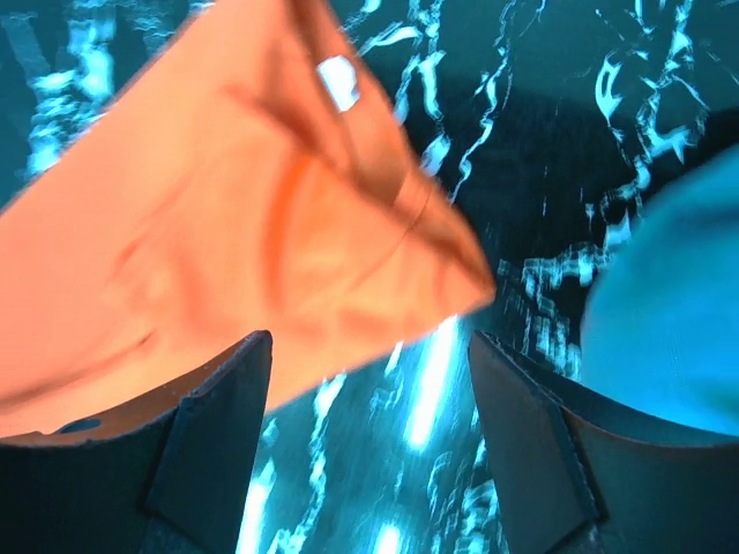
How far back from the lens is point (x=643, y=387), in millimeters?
Approx. 177 millimeters.

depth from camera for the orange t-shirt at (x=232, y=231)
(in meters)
Approx. 0.268 meters.

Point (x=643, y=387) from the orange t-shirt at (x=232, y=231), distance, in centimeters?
Approx. 22.3 centimeters.

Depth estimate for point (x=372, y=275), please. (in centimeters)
Approx. 25.5 centimeters.

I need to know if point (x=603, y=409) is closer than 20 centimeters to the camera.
Yes.

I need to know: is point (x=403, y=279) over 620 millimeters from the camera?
No.

